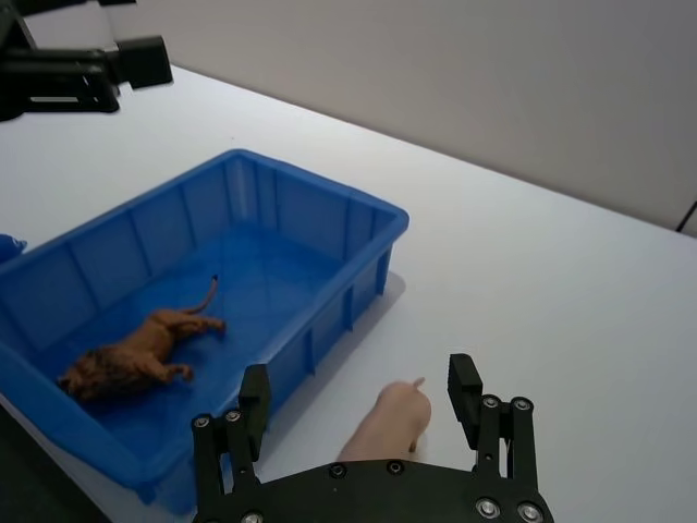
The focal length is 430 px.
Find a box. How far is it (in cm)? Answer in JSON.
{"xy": [327, 185], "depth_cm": 34.8}
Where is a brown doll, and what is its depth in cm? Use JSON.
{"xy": [131, 360], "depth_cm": 25.2}
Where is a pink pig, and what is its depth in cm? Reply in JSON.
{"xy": [389, 425], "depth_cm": 22.0}
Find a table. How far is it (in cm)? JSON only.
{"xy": [543, 282], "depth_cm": 38.1}
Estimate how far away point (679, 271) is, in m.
0.402
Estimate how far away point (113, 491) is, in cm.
23.1
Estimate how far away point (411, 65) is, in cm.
53.6
